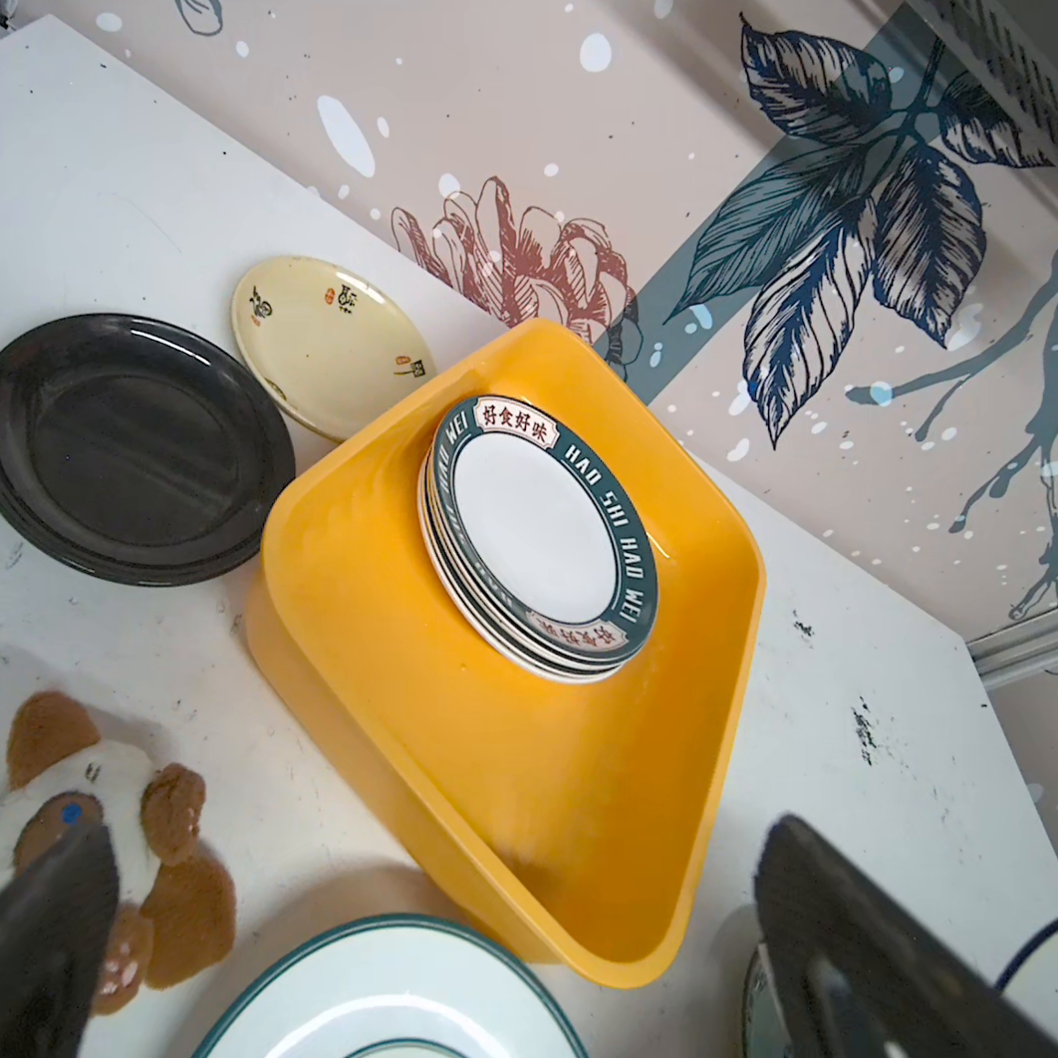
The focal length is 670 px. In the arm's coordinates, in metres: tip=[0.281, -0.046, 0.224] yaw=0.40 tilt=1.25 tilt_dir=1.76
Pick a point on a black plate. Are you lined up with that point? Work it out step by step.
Black plate: pixel (134, 462)
Where the gripper would land if it went straight down: (91, 1000)
Offset right in the picture: about -0.043 m, after correcting for the viewing angle (in raw pixels, the point is right of the landing spot)
Offset up in the picture: about 0.204 m
Picture right, in the arm's axes = (cos(yaw), sin(yaw)) = (cos(0.40), sin(0.40)) = (0.921, 0.389)
Picture up, in the arm's axes = (-sin(yaw), cos(yaw)) = (-0.389, 0.921)
Move = offset right * picture right + offset up * picture up = -0.043 * (0.921, 0.389) + 0.204 * (-0.389, 0.921) = (-0.119, 0.171) m
Goal = tip + move = (0.281, -0.046) + (-0.119, 0.171) = (0.162, 0.125) m
Length of the move = sqrt((-0.119)^2 + 0.171^2) = 0.208 m
Lined up (within 0.02 m)? 0.208 >= 0.02, so no
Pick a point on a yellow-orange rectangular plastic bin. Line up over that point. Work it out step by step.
Yellow-orange rectangular plastic bin: pixel (547, 790)
Where the gripper would land if it went straight down: (91, 1000)
Offset right in the picture: about 0.208 m
Offset up in the picture: about 0.094 m
Picture right, in the arm's axes = (cos(yaw), sin(yaw)) = (cos(0.40), sin(0.40)) = (0.921, 0.389)
Picture up, in the arm's axes = (-sin(yaw), cos(yaw)) = (-0.389, 0.921)
Move = offset right * picture right + offset up * picture up = 0.208 * (0.921, 0.389) + 0.094 * (-0.389, 0.921) = (0.155, 0.167) m
Goal = tip + move = (0.281, -0.046) + (0.155, 0.167) = (0.436, 0.121) m
Length of the move = sqrt(0.155^2 + 0.167^2) = 0.228 m
Lined up before moving (within 0.02 m)? 0.228 >= 0.02, so no
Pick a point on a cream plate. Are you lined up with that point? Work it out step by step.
Cream plate: pixel (334, 350)
Where the gripper would land if it went straight down: (91, 1000)
Offset right in the picture: about 0.053 m
Offset up in the picture: about 0.341 m
Picture right, in the arm's axes = (cos(yaw), sin(yaw)) = (cos(0.40), sin(0.40)) = (0.921, 0.389)
Picture up, in the arm's axes = (-sin(yaw), cos(yaw)) = (-0.389, 0.921)
Move = offset right * picture right + offset up * picture up = 0.053 * (0.921, 0.389) + 0.341 * (-0.389, 0.921) = (-0.084, 0.335) m
Goal = tip + move = (0.281, -0.046) + (-0.084, 0.335) = (0.197, 0.289) m
Length of the move = sqrt((-0.084)^2 + 0.335^2) = 0.345 m
Lined up (within 0.02 m)? 0.345 >= 0.02, so no
